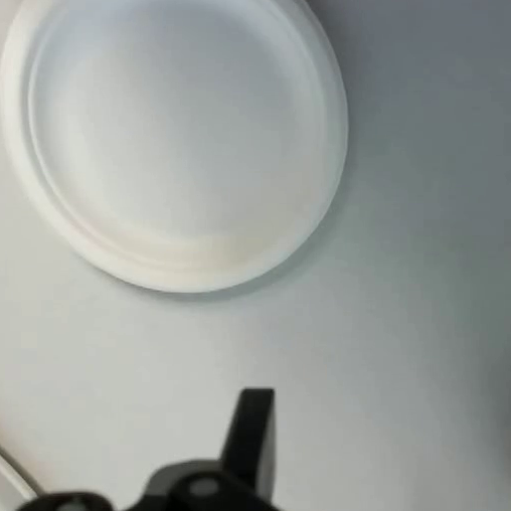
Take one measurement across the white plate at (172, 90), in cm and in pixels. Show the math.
True size ≈ 15.3 cm
Edge pixels: (5, 134), (346, 134)
Size in the image = 346 - 5 = 341 px
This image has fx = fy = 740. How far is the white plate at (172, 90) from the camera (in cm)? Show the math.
Depth = focal length * true size / size in the image = 740 * 15.3 / 341 = 33.2 cm
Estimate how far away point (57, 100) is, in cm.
33.1
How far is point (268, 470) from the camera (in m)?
0.139
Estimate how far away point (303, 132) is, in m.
0.333
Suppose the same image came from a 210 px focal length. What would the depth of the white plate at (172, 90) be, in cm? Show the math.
Depth = focal length * true size / size in the image = 210 * 15.3 / 341 = 9.4 cm
